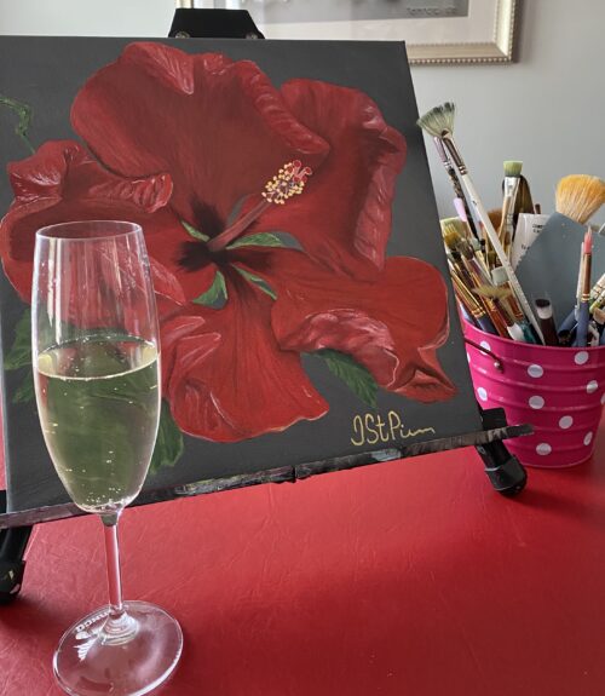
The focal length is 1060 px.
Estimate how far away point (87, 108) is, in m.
0.642
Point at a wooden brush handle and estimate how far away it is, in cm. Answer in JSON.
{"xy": [501, 253], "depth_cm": 72.1}
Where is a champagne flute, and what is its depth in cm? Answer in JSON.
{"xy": [101, 431], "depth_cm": 53.2}
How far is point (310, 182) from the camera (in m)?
0.685
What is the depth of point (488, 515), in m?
0.676
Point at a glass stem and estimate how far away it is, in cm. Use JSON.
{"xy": [116, 608], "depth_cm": 57.6}
